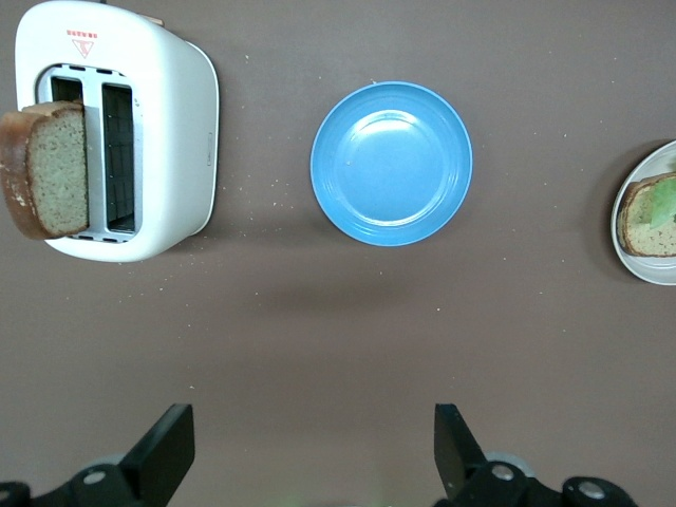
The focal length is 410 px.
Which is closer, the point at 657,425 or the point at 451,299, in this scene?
the point at 451,299

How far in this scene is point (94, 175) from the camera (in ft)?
1.198

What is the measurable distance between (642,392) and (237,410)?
62.7cm

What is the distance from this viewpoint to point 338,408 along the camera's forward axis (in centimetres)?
62.3

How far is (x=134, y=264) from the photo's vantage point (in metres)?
0.552

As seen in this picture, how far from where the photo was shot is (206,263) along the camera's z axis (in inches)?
21.80

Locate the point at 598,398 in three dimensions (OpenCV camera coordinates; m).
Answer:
(0.399, 0.218, 0.630)

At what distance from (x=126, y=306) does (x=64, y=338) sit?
0.347 ft

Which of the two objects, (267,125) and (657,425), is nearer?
(267,125)

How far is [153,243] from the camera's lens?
384 mm

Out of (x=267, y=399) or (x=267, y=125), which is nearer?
(x=267, y=125)

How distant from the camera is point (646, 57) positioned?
0.496 m

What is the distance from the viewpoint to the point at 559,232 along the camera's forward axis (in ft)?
1.821

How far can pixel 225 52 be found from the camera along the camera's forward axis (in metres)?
0.481

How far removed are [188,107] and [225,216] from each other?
170 millimetres

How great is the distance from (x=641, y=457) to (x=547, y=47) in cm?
65.3

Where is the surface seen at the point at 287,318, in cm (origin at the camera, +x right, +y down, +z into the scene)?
(-7.6, 8.5, 57.9)
